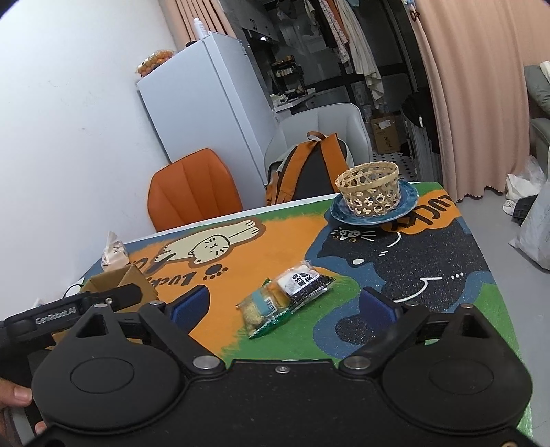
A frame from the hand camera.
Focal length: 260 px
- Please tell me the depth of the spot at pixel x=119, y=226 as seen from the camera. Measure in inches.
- 39.7 in.
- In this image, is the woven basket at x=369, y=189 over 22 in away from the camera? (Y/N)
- N.
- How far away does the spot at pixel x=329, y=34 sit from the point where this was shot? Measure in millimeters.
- 1905 mm.
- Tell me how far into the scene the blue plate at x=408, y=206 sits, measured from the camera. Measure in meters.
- 0.380 m.
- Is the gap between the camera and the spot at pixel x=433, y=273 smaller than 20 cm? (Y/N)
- N.
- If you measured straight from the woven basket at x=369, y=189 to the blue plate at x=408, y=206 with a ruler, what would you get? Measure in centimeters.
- 7.5 cm.
